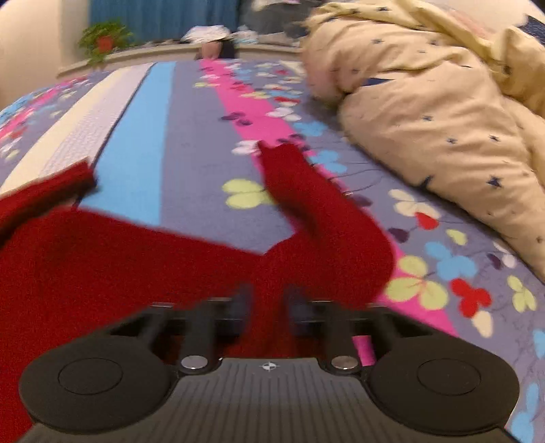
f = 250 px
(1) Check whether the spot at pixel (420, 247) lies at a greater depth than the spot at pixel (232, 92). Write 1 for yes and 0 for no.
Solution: 0
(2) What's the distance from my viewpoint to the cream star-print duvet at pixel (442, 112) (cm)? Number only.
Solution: 27.6
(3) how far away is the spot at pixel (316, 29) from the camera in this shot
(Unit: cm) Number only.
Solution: 38.0
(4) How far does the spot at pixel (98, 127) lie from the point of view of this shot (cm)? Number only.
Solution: 38.8
